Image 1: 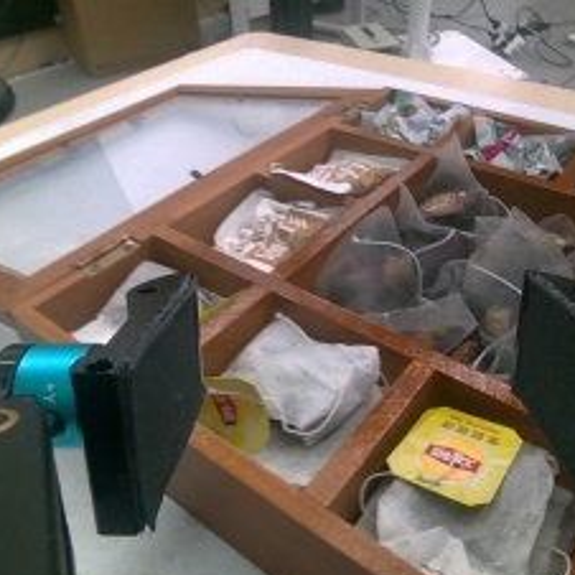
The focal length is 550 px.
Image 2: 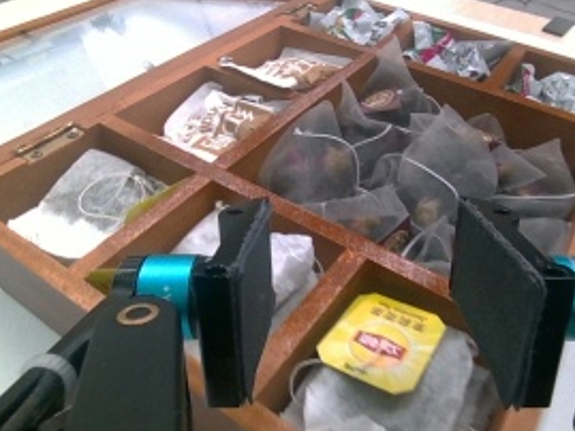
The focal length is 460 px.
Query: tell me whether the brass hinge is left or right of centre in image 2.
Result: left
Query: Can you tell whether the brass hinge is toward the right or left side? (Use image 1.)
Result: left
